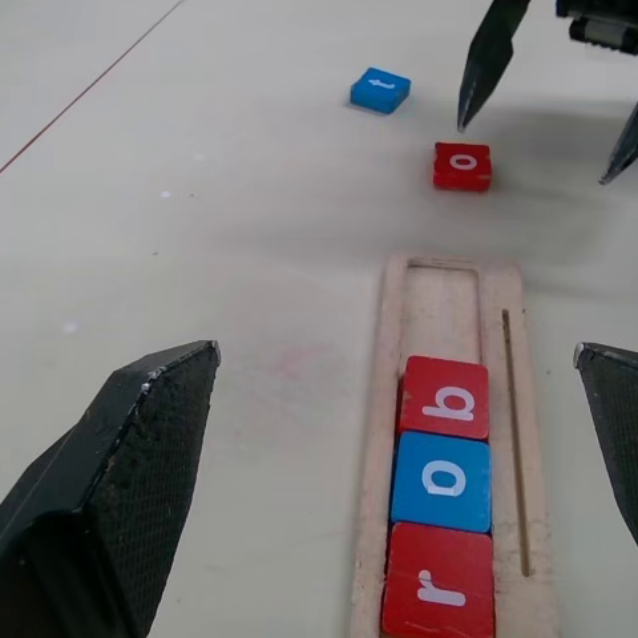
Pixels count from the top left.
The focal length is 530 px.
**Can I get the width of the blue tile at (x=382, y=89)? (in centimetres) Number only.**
3.2

